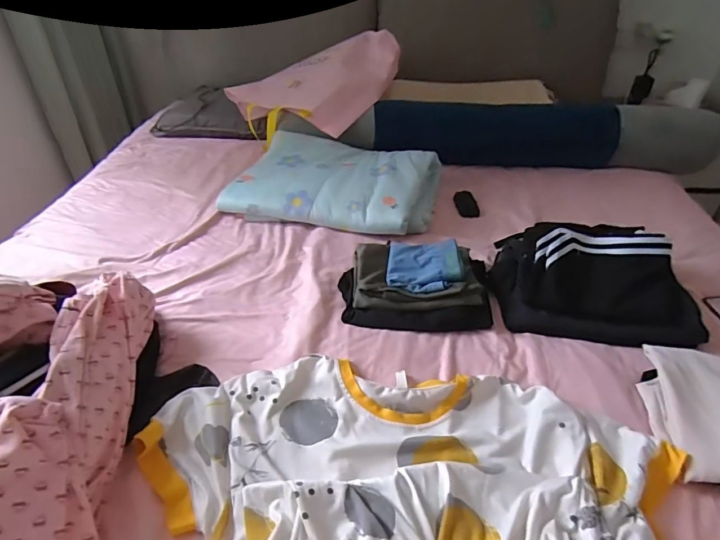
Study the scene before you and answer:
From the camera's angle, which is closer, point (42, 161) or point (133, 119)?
point (42, 161)

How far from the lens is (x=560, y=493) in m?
0.566

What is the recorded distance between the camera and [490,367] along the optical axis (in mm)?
753

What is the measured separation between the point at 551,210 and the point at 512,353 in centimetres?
52.9

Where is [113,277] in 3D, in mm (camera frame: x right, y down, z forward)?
(-426, 12, 748)

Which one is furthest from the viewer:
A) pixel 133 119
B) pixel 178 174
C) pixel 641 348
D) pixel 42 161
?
pixel 133 119

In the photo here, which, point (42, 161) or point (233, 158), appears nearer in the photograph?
point (233, 158)

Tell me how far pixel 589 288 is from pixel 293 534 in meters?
0.642

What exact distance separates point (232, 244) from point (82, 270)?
1.058 ft

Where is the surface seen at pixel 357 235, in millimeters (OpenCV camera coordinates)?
(-8, -82, 1046)

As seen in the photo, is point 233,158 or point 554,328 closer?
point 554,328

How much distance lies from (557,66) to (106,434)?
76.18 inches

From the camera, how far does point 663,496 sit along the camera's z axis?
58.0 cm

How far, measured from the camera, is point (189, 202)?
1222mm

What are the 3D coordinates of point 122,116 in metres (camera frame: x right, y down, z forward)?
(-1.073, -0.694, 1.958)

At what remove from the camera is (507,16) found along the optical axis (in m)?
1.758

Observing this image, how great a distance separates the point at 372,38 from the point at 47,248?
1.118m

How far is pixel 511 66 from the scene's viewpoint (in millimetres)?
1845

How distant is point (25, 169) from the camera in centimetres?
159.6

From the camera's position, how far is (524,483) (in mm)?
592

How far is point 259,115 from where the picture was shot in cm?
141.3

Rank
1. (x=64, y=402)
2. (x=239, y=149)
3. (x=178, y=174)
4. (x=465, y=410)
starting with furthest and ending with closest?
1. (x=239, y=149)
2. (x=178, y=174)
3. (x=465, y=410)
4. (x=64, y=402)

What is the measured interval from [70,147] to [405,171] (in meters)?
1.444
